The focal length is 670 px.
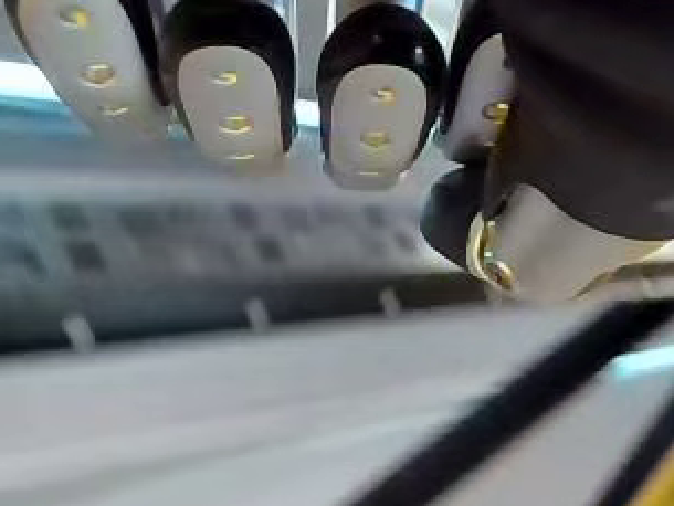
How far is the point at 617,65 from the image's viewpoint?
0.062 m

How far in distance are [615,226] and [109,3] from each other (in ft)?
0.262

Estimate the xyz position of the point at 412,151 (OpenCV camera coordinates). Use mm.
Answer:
(14, -20, 126)

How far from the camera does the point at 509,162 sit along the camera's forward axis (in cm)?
10.0

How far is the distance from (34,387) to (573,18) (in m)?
0.159

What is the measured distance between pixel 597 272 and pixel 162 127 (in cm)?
8.4

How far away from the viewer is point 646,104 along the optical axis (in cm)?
6.6

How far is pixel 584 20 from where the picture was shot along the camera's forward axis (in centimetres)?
6.1

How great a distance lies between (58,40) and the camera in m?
0.105

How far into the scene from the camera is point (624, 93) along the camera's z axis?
0.067 m

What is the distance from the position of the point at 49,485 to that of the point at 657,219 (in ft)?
0.620

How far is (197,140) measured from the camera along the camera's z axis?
127mm

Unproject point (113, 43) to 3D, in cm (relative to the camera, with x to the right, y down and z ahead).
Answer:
(-3.6, -3.4, 10.8)

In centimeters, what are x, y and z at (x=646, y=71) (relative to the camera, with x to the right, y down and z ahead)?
(2.9, -1.7, 6.1)

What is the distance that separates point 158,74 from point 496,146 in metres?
0.059

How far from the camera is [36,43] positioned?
10.6 cm

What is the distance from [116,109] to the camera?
0.400 ft
